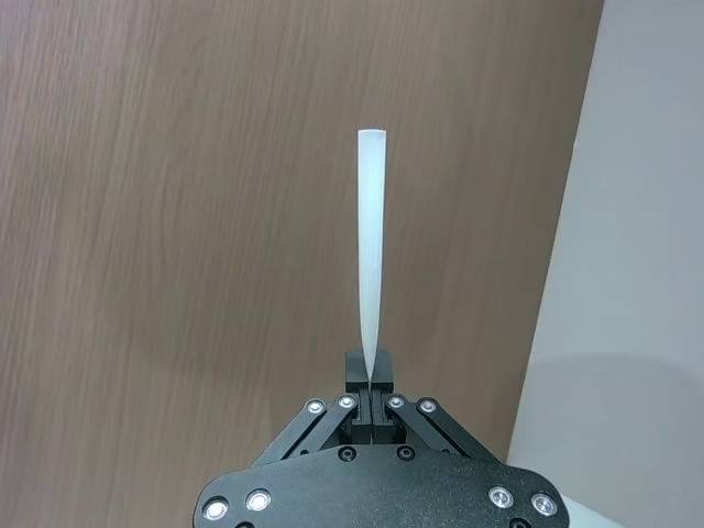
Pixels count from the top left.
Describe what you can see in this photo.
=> A black mechanical gripper reaches in from the bottom edge, with a slim, pale strip or tube at its tips. Behind it is a brown wood-grain surface, with a plain light grey area on the right.
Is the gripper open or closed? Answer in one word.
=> Closed
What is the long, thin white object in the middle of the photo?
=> A white strip or tube, possibly a straw
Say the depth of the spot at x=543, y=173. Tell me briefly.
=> Maybe 66.4 cm.
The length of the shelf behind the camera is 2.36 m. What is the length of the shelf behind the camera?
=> 2.36 m
